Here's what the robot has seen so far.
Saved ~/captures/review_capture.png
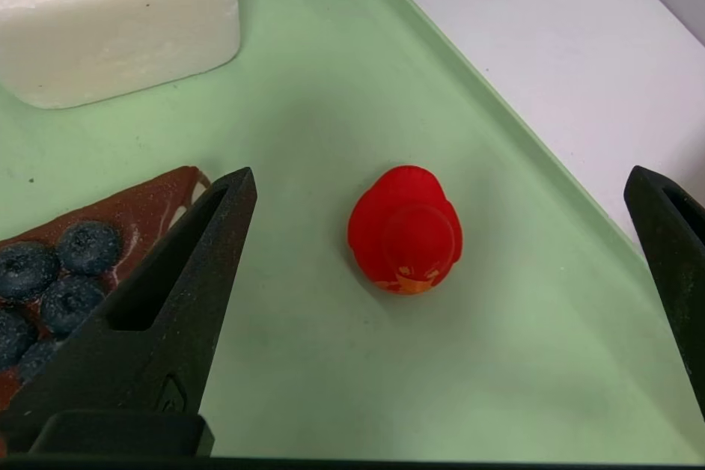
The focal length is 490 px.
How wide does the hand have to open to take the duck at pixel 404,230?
4.4 centimeters.

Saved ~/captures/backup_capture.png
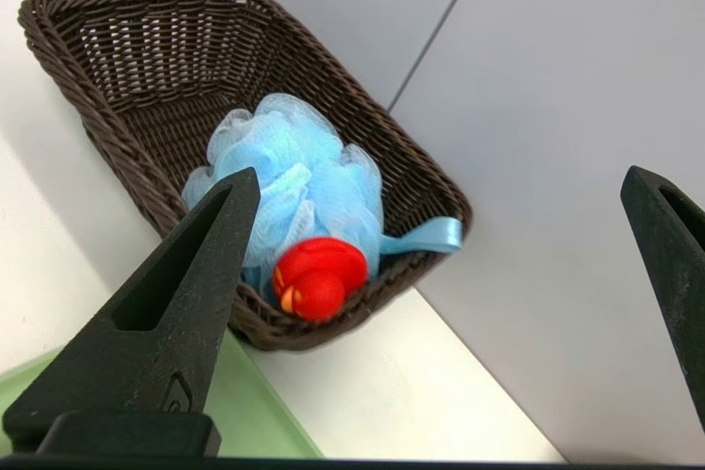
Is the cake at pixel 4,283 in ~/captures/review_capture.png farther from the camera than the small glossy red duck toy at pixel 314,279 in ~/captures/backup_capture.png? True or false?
False.

